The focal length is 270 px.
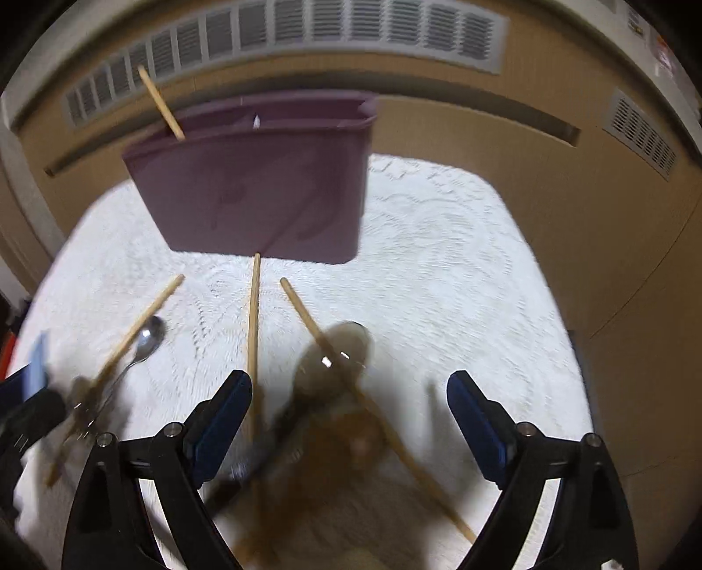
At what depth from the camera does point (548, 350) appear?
154 millimetres

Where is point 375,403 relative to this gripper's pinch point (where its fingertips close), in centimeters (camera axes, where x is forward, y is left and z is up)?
(0.8, -1.3, -2.1)

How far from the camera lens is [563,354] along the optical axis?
5.97 inches

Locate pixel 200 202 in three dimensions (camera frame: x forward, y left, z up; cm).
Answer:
(15.8, 10.3, 6.6)

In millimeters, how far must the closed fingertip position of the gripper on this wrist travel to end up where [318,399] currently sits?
27

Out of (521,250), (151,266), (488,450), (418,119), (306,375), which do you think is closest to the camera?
(488,450)

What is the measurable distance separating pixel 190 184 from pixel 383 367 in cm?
17.0

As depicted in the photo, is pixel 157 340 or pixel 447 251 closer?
pixel 157 340

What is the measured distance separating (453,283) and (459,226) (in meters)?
0.072

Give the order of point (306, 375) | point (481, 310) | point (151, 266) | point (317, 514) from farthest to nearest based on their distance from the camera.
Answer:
point (151, 266), point (481, 310), point (306, 375), point (317, 514)

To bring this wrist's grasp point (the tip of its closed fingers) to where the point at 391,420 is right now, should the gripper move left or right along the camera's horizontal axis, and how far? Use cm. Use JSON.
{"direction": "right", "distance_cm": 2.1}

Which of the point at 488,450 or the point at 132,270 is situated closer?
the point at 488,450

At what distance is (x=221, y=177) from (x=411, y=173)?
0.205 metres

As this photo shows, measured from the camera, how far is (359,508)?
0.339ft

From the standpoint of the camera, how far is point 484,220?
235mm

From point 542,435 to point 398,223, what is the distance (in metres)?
0.196

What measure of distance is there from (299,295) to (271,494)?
0.408 ft

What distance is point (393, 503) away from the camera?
4.12 inches

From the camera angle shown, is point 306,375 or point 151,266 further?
point 151,266

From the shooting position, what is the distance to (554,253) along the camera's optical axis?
0.390 metres

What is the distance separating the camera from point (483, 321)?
168 millimetres

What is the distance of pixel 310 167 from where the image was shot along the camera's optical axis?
5.27 inches

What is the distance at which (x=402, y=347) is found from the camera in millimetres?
158

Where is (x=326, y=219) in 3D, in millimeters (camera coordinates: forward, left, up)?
(164, 15, 48)

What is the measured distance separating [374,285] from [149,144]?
0.720ft

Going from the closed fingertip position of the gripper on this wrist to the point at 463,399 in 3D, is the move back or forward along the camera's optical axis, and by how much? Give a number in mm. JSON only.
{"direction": "back", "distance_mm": 35}

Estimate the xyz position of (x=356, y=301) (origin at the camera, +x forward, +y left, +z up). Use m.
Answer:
(0.177, -0.005, -0.003)
